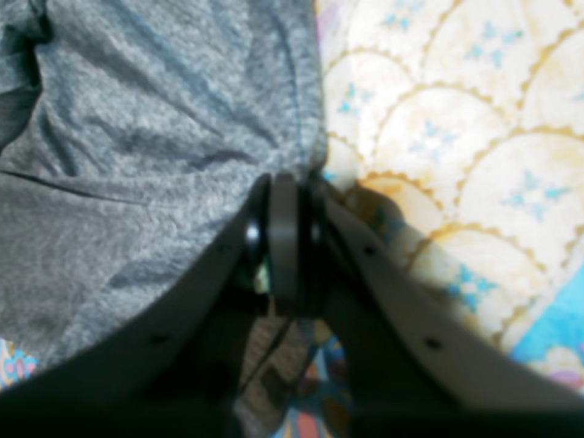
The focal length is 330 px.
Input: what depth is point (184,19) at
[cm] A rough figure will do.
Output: About 14 centimetres
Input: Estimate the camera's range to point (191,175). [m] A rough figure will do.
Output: About 0.14 metres
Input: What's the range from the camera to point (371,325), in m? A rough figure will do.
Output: About 0.07 metres
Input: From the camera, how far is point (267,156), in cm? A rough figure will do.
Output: About 12 centimetres
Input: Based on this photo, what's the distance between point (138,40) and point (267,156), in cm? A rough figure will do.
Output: About 9 centimetres
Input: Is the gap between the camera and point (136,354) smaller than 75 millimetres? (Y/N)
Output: Y
